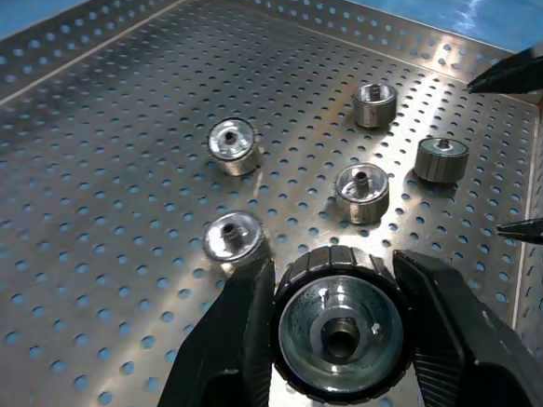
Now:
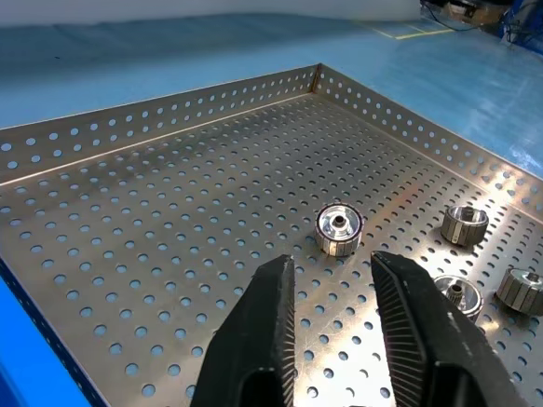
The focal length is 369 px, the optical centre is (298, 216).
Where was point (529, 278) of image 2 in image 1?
[440, 145]
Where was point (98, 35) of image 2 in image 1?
out of view
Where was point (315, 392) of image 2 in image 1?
hidden
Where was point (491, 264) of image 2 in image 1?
[408, 140]
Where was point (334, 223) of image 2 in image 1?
[226, 142]
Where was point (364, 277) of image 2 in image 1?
[273, 189]
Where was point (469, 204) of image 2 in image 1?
[384, 80]
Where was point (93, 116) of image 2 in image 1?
out of view
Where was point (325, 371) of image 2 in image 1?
hidden
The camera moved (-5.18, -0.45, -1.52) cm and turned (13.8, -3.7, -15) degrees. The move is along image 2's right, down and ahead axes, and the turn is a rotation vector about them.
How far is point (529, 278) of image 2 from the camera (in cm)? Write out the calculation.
In image 1: (440, 145)
Lens distortion: small
Corrected for the turn = (440, 145) rotated by (-13.8, 3.7, 15) degrees = (469, 276)
Disparity in x = 469 − 529 = -60 px
Pixels from centre = 469 − 298 = 171 px
Depth = (focal length × move right − pixels from centre × move ahead) / disparity = (369 × (-5.18) − 171 × (-1.52)) / (-60) = (-1911.42 − (-259.92)) / (-60) = -1651.5 / (-60) = 27.5 cm
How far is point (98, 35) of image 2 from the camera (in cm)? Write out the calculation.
In image 1: out of view, so can't triangulate
Depth by eye ≈ 48.5 cm
